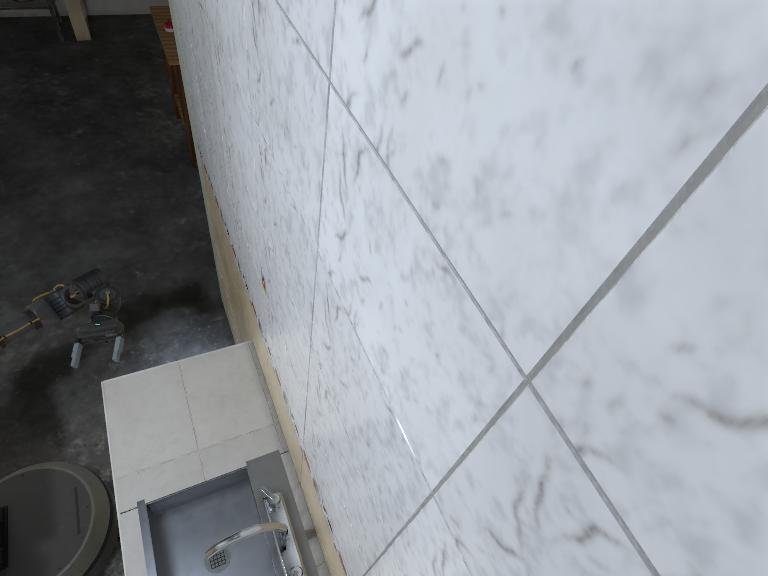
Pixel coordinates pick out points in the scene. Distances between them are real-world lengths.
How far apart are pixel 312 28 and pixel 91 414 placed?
251.0 centimetres

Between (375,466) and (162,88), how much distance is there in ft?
14.645

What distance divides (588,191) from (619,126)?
0.030m

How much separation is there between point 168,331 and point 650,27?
9.476 ft

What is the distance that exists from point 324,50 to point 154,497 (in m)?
1.387

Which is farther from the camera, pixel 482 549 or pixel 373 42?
pixel 482 549

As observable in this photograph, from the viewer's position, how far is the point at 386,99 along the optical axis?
0.361m

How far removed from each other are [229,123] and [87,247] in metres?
2.455

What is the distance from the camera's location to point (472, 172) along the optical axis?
0.933 feet

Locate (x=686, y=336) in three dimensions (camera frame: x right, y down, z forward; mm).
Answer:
(117, 19, 184)

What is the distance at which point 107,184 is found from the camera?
10.971ft

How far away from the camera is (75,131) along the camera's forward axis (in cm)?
363.1

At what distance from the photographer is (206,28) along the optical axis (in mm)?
1034

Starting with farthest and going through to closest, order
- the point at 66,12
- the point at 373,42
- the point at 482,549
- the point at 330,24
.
the point at 66,12 → the point at 330,24 → the point at 482,549 → the point at 373,42

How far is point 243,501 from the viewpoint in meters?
1.524

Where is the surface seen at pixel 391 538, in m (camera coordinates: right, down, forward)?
(0.010, 0.342, 0.650)

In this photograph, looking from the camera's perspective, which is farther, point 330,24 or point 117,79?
point 117,79

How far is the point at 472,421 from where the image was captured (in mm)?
359

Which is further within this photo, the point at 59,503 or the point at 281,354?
the point at 59,503

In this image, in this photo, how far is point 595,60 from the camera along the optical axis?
192mm

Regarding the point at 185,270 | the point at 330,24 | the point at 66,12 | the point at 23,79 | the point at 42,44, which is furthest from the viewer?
the point at 66,12

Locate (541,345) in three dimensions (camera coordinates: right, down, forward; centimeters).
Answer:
(8.7, 3.2, 26.4)

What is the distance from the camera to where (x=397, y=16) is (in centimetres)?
31.9
